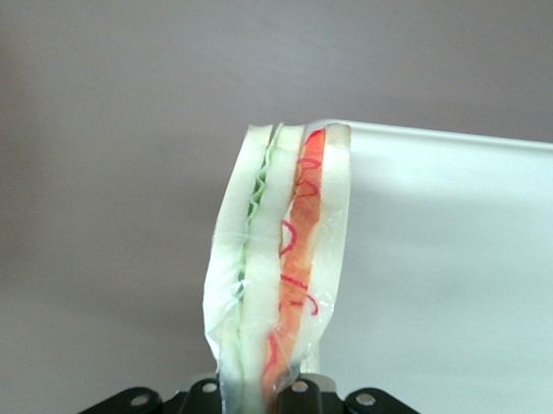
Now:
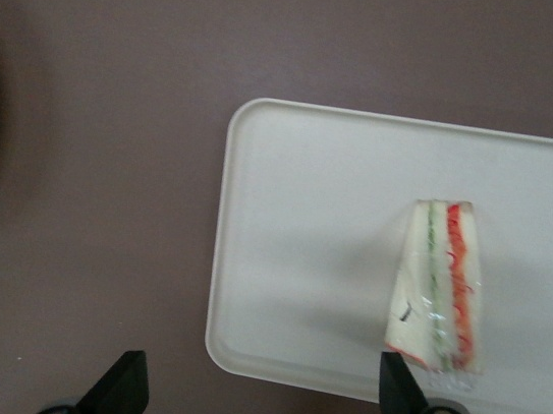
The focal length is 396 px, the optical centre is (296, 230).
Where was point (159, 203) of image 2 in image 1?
[183, 258]
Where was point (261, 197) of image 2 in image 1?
hidden
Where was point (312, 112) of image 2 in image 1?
[388, 134]
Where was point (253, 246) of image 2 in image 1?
hidden
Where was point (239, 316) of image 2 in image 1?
hidden
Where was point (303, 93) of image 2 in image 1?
[376, 107]
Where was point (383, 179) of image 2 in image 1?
[482, 218]
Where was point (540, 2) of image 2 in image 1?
out of view
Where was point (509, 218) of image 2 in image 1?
out of view
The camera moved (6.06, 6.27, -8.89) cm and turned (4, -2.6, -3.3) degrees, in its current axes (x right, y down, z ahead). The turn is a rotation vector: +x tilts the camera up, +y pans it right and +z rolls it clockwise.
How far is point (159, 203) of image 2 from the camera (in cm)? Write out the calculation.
Same point in image 1: (183, 258)
Lens distortion: small
Without the rotation = (183, 258) rotated by (-4, 2.6, 3.3) degrees = (199, 279)
Shift in y = 279 - 203 = 76 px
Pixels from centre = 279 - 230 = 49 px
Depth = (focal length * move down - pixels from centre * move ahead) / shift = (396 * 6.27 - 49 * (-8.89)) / 76 = (2482.92 - (-435.61)) / 76 = 2918.53 / 76 = 38.4 cm
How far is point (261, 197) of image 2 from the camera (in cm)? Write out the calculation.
Same point in image 1: hidden, so can't triangulate
Depth ~ 36.6 cm
